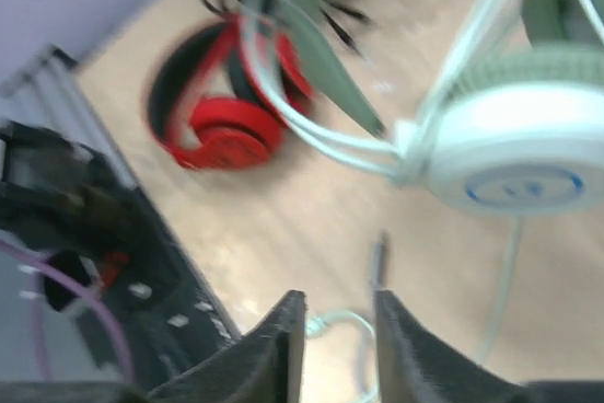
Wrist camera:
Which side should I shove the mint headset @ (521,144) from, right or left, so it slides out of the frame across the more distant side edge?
right
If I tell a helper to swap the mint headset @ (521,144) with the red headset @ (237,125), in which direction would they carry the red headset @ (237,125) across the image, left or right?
right
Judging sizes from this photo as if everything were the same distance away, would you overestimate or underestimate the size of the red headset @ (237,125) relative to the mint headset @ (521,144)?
underestimate
